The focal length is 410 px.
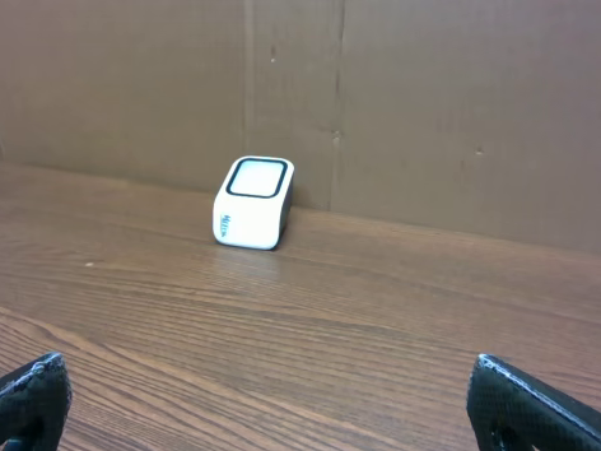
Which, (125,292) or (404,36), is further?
(404,36)

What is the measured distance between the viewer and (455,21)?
0.512m

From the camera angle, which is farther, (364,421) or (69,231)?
(69,231)

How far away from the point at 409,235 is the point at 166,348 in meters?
0.367

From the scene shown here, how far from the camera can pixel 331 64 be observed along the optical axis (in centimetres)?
57.8

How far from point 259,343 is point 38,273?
28.8 cm

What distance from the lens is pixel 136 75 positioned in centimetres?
68.8

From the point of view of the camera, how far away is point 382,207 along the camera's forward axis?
2.078 ft

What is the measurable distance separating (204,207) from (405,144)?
319 millimetres

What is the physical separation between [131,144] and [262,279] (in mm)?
441

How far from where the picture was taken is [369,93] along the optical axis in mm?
577

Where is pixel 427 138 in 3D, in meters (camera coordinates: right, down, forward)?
(0.170, -0.118, 0.575)

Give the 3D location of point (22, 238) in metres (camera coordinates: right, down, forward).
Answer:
(-0.385, 0.019, 0.538)

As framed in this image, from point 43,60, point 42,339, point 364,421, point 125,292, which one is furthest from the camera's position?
point 43,60

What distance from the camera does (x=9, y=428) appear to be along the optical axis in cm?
7.0

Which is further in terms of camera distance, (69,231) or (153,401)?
(69,231)

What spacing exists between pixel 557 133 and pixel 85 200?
0.692m

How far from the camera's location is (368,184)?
0.626m

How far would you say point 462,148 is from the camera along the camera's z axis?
0.566 meters

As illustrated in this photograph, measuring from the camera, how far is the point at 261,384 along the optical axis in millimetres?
333

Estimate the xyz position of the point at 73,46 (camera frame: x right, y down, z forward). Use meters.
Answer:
(-0.412, -0.325, 0.711)

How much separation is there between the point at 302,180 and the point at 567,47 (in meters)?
0.367

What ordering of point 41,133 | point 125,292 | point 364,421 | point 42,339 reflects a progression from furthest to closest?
point 41,133
point 125,292
point 42,339
point 364,421
